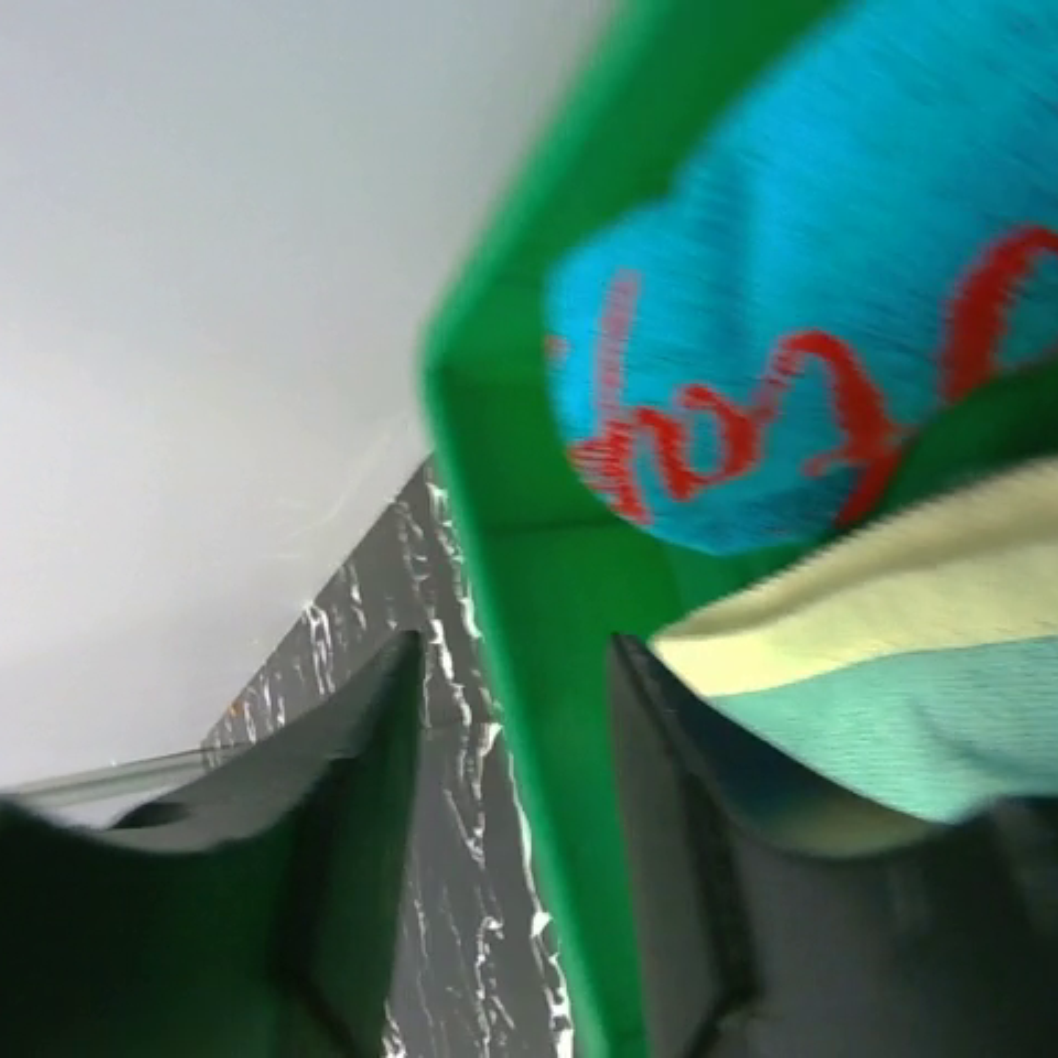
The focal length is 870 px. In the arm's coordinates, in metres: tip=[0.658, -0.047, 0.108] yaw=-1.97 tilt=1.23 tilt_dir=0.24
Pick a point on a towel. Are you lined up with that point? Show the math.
Towel: at (962, 192)
Where the gripper would land if lowered vertically: (766, 627)
Gap right in the image ≈ 0.062 m
Gap up in the image ≈ 0.064 m
Image right, in the arm's axes = (cos(yaw), sin(yaw)) = (cos(-1.97), sin(-1.97)) = (-0.389, -0.921)
Image up, in the arm's axes = (-sin(yaw), cos(yaw)) = (0.921, -0.389)
Move = gap right × image right + gap up × image up = 0.062 × (-0.389, -0.921) + 0.064 × (0.921, -0.389) = (0.035, -0.082) m
Target = tip + move = (0.658, -0.047) + (0.035, -0.082) = (0.693, -0.129) m
Length of the move = √(0.035² + (-0.082)²) = 0.089 m
Lined up (within 0.02 m)? 0.089 ≥ 0.02, so no
